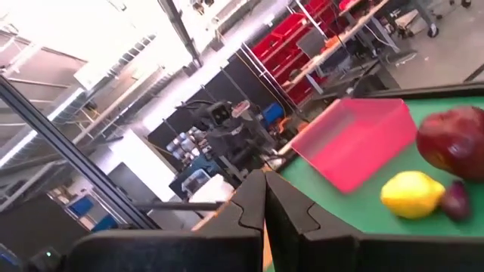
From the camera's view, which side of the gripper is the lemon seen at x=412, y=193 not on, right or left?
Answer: Left
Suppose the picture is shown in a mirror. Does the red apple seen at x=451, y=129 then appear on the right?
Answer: No
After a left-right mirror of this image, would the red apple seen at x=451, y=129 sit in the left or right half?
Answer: Left
